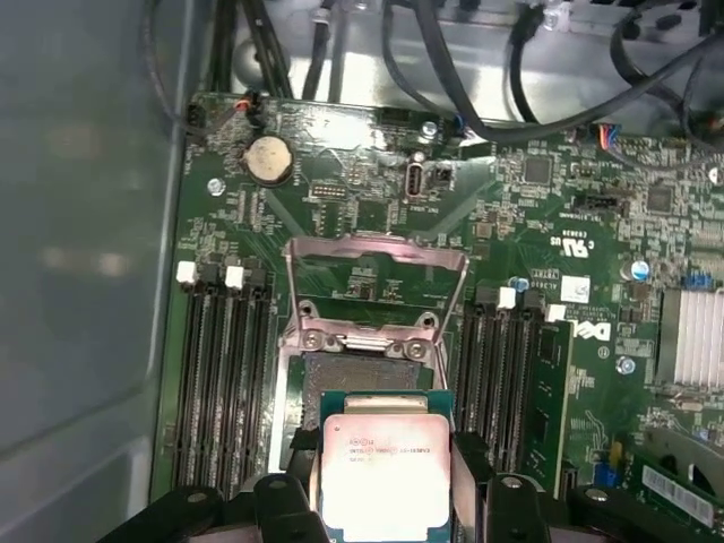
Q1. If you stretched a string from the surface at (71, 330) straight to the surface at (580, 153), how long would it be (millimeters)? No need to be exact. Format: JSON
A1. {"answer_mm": 219}

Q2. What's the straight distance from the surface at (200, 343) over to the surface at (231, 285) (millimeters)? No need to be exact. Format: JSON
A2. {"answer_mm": 36}

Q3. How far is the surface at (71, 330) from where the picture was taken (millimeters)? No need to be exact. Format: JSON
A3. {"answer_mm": 140}

